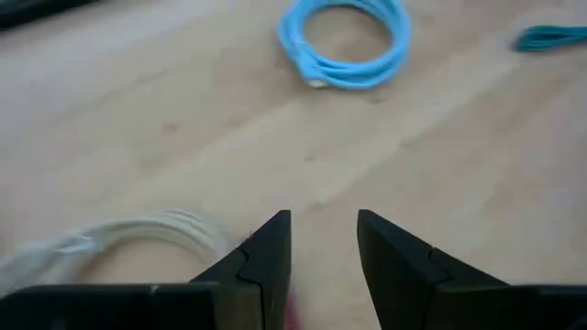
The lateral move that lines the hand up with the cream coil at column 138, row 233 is 124 mm to the left.
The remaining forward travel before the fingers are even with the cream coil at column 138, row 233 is 88 mm.
